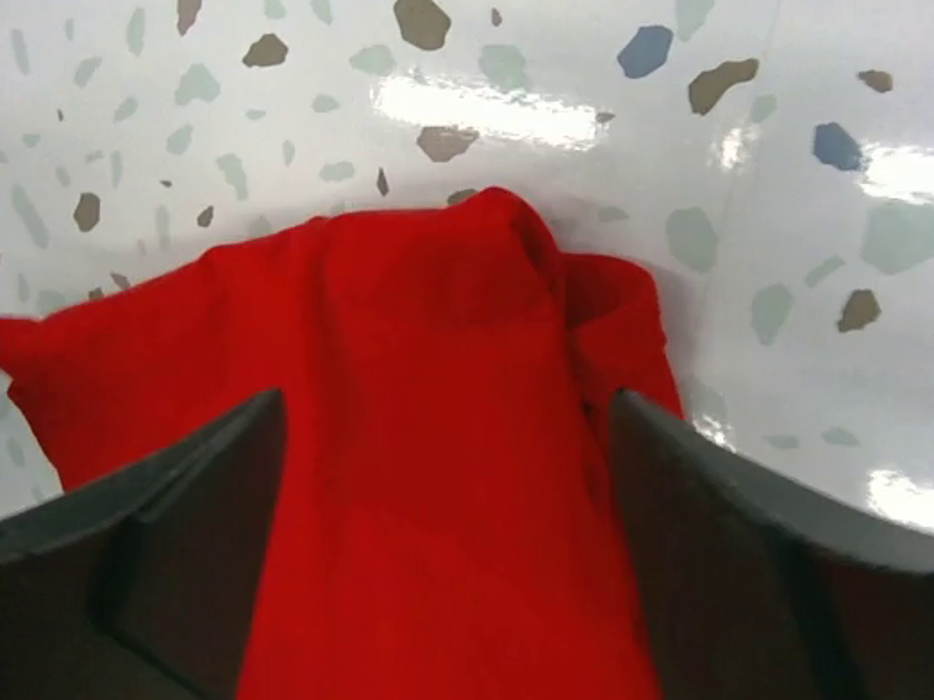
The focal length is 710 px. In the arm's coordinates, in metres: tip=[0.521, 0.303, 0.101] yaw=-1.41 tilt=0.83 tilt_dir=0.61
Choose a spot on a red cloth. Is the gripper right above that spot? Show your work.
Red cloth: pixel (447, 591)
Going straight down, the gripper lands at: (531, 353)
Offset right in the picture ≈ -0.030 m
Offset up in the picture ≈ -0.083 m
Picture right, in the arm's axes = (cos(yaw), sin(yaw)) = (cos(-1.41), sin(-1.41)) = (0.160, -0.987)
Picture up, in the arm's axes = (-sin(yaw), cos(yaw)) = (0.987, 0.160)
Move = offset right × picture right + offset up × picture up = -0.030 × (0.160, -0.987) + (-0.083) × (0.987, 0.160) = (-0.087, 0.016) m
Target = tip + move = (0.521, 0.303) + (-0.087, 0.016) = (0.434, 0.319) m
Length of the move = √((-0.087)² + 0.016²) = 0.088 m
Lined up (within 0.02 m)? 0.088 ≥ 0.02, so no
